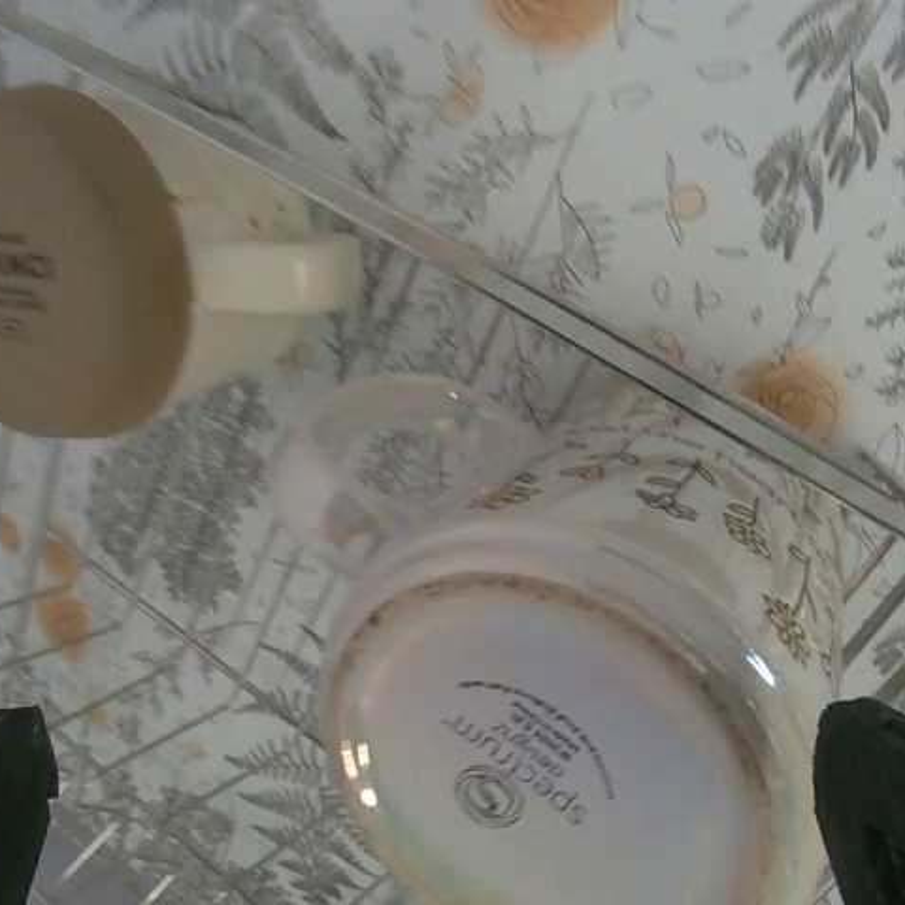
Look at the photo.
How far off is the cream-white cup located at (53,255) from the fingertips in each gripper direction?
91 millimeters left, 31 millimeters up, 128 millimeters forward

Along the gripper's pointing direction, how far is the fingertip plane from the patterned cup located at (570,700)?
26 millimeters

Operator question: is the patterned cup located at (570,700) to the gripper's left in this view?
nope

